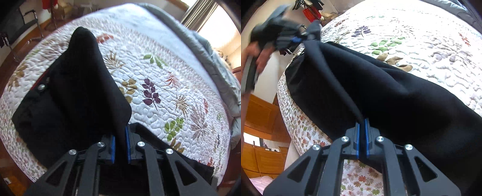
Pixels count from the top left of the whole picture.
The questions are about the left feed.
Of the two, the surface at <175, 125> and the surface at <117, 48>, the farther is the surface at <117, 48>.
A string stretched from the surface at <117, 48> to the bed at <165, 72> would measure 20 cm.
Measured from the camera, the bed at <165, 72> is 32 cm away.
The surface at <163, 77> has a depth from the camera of 30 cm.
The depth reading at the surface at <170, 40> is 48 cm.
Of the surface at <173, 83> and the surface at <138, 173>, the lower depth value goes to the surface at <138, 173>.
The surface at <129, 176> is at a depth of 14 cm.
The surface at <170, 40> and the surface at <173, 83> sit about 43 cm from each other.
